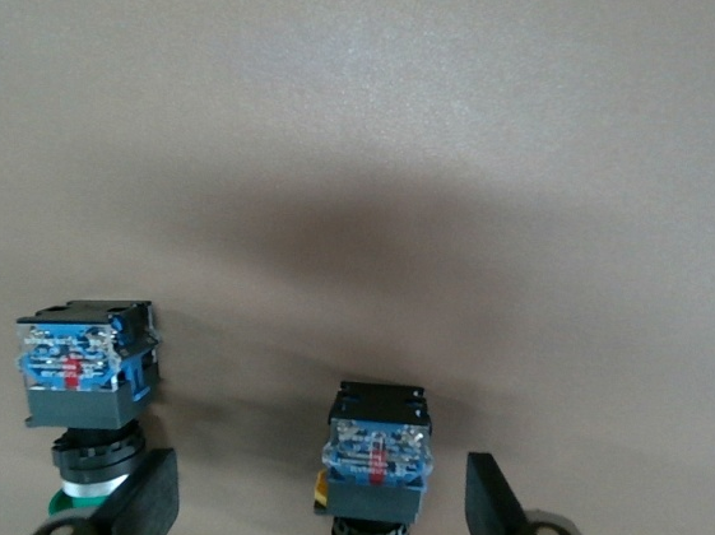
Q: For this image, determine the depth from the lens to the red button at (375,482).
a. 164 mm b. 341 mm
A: a
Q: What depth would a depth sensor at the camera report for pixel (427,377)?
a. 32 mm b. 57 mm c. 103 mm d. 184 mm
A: d
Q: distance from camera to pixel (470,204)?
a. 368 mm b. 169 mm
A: b
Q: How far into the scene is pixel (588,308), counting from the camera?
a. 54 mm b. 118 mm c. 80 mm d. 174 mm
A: d
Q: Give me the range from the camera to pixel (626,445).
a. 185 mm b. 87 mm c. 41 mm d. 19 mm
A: a
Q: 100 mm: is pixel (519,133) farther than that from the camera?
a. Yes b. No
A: a
